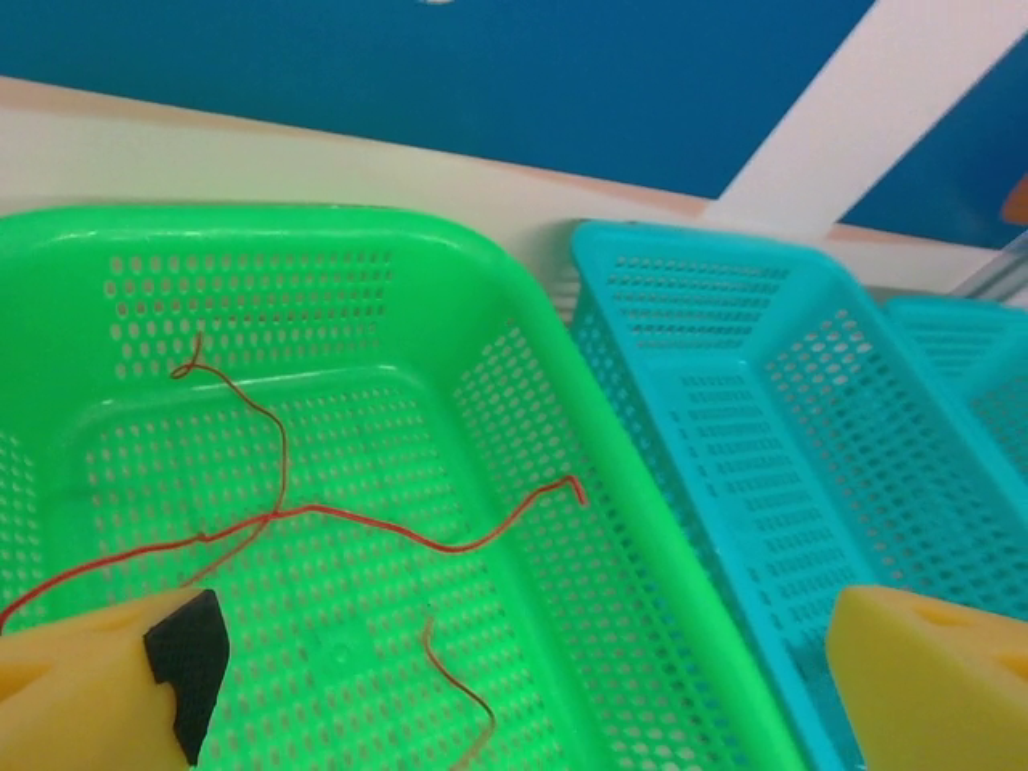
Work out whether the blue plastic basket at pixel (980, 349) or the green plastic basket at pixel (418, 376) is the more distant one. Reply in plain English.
It's the blue plastic basket.
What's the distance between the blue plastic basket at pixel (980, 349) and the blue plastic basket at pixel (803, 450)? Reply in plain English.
Around 0.255 metres, point to point.
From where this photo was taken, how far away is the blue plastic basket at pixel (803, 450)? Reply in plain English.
0.490 metres, roughly.
